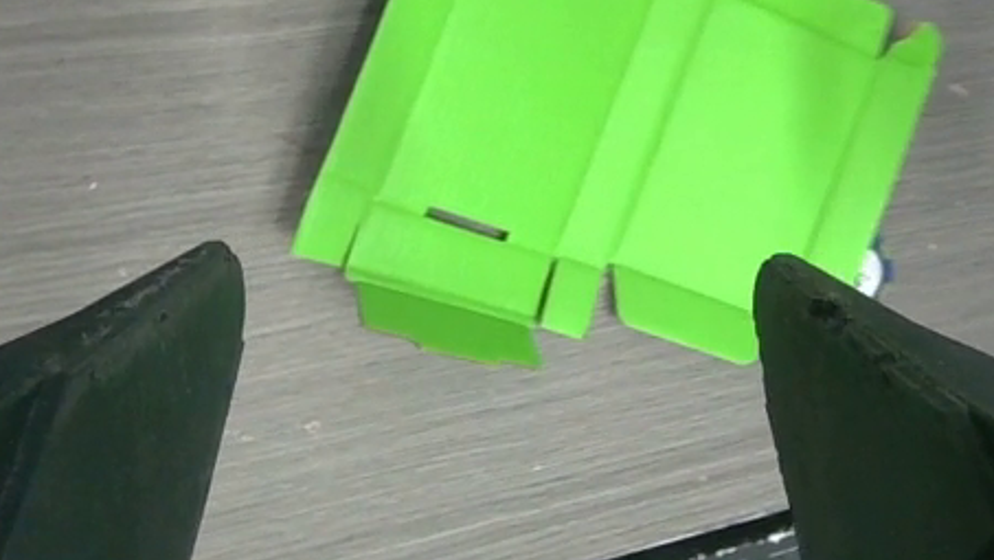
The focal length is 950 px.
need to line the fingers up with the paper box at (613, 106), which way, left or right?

right

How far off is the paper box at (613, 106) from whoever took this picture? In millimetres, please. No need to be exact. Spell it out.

three hundred fifty-eight millimetres

